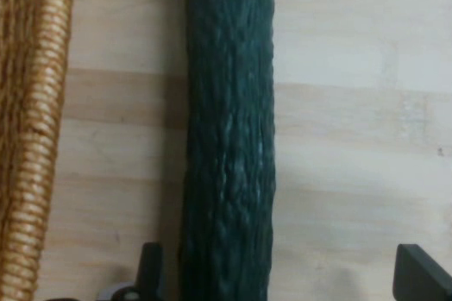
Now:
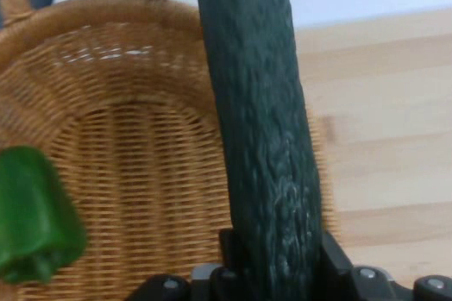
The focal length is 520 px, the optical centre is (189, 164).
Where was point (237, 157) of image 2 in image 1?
moved
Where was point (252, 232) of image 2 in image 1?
moved
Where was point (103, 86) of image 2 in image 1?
out of view
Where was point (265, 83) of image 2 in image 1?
moved
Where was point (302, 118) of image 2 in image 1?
moved
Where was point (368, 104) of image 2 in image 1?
out of view
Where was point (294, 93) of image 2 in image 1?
moved
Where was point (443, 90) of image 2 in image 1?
out of view
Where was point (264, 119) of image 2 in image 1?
moved
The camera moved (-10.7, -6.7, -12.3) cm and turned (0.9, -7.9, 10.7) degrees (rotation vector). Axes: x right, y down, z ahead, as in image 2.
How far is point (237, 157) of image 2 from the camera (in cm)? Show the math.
Match in image 1: it moved, so can't triangulate
Depth: about 15.0 cm
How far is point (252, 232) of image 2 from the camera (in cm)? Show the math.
Match in image 1: it moved, so can't triangulate
Depth: about 14.7 cm
